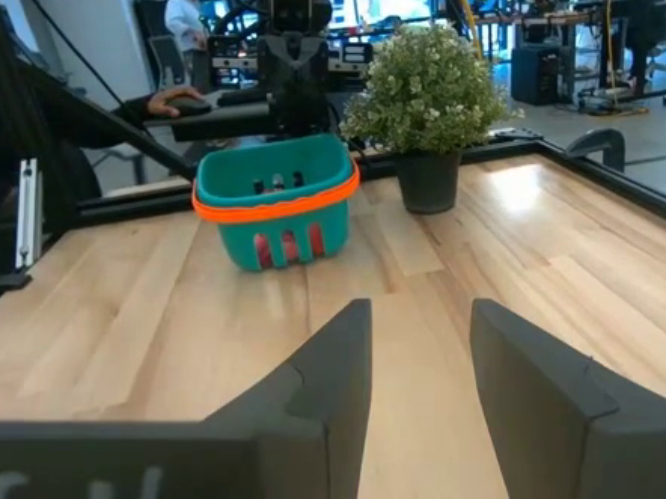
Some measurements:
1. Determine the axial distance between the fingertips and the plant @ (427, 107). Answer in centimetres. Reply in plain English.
Measured along the approach axis, the fingertips are short of the plant @ (427, 107) by 42.6 centimetres.
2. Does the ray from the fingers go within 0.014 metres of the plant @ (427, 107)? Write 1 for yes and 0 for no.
0
